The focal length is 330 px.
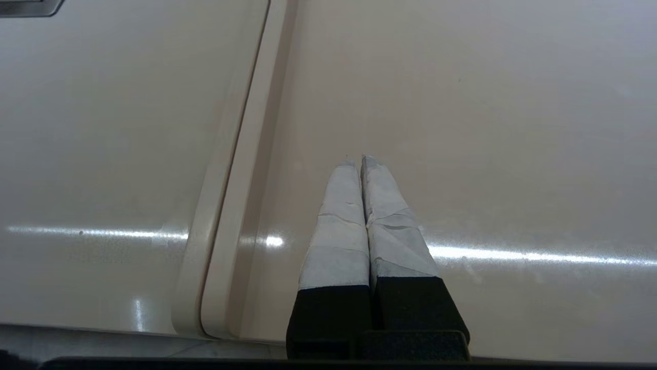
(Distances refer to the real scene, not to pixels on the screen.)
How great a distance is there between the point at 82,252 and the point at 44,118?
0.138m

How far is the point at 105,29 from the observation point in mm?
329

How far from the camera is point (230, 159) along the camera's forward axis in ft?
0.780

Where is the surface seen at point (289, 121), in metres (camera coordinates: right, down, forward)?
(-0.032, -0.054, 0.266)

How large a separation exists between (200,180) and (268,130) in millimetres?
62

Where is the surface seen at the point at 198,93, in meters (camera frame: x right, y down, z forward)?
(-0.111, -0.081, 0.283)

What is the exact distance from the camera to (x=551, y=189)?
0.226m

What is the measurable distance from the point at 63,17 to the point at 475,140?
0.416 m

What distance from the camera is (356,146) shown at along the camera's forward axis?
0.252m

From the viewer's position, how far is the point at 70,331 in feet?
0.706

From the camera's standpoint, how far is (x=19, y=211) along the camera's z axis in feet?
0.798

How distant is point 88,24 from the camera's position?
1.094ft

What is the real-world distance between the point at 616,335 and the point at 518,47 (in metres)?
0.225

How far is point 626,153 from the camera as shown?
0.233 metres

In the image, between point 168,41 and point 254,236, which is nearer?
point 254,236

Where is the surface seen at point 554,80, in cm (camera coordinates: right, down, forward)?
(17.9, -8.6, 26.4)

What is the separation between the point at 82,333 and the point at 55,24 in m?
0.310

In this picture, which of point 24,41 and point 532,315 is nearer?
point 532,315

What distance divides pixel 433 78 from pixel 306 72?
0.107 m

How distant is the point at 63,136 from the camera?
0.272 metres
